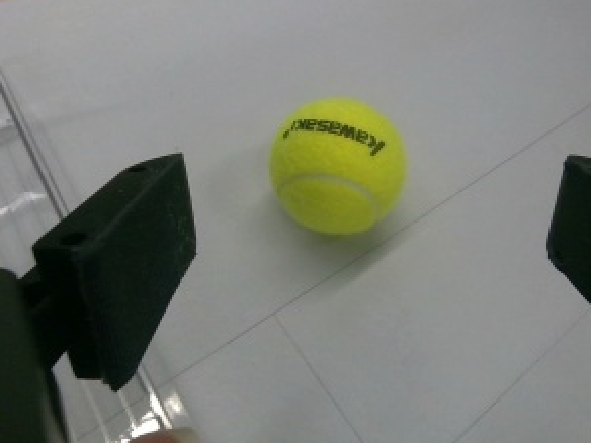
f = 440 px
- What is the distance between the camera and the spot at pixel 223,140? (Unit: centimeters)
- 26.3 cm
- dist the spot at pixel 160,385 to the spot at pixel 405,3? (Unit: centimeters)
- 32.2 cm
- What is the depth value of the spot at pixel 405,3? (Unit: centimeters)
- 34.2 cm
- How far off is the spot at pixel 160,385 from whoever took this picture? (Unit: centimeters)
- 19.3 cm
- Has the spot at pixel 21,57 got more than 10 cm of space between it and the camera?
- yes
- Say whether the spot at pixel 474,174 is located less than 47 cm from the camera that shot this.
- yes
